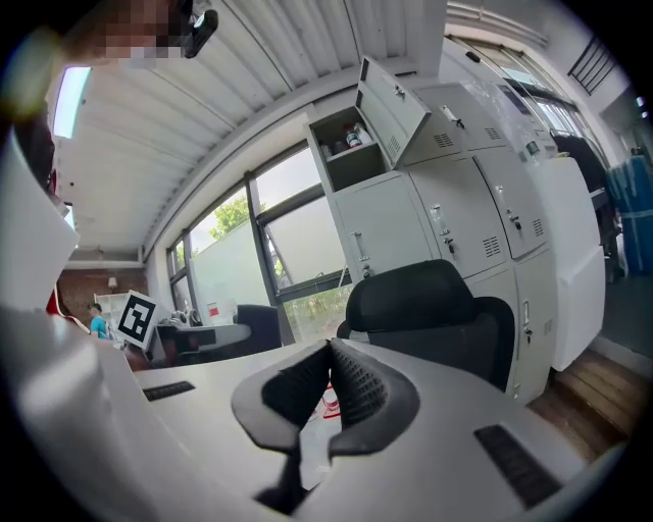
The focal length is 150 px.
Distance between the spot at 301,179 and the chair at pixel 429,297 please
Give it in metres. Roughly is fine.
The chair at pixel 429,297 lies at a distance from the spot at 301,179 of about 1.61 metres.

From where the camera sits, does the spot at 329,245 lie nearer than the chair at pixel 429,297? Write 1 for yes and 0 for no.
0

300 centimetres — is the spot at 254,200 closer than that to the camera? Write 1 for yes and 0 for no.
1

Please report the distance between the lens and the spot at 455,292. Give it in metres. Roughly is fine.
The camera is separated from the spot at 455,292 by 0.29 metres.

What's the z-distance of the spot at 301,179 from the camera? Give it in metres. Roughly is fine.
The distance between the lens and the spot at 301,179 is 1.50 metres.

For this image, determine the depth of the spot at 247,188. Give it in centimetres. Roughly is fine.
Measured from the camera, the spot at 247,188 is 159 centimetres away.

